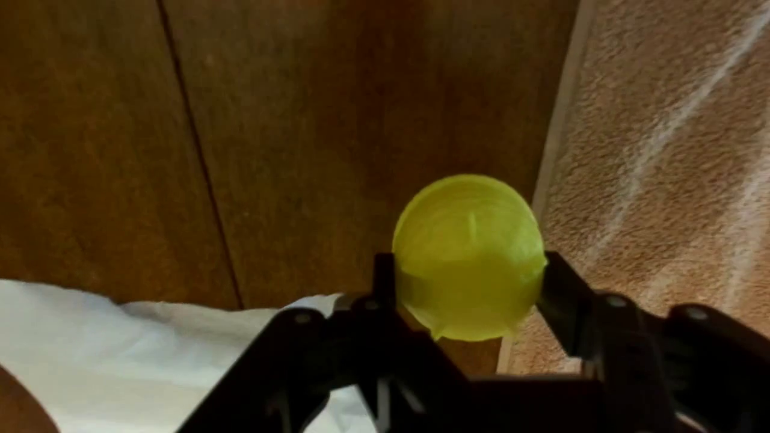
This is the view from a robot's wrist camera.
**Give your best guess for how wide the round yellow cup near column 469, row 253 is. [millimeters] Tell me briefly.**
49 millimeters wide.

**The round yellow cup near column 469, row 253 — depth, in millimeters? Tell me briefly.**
Estimated at 141 millimeters.

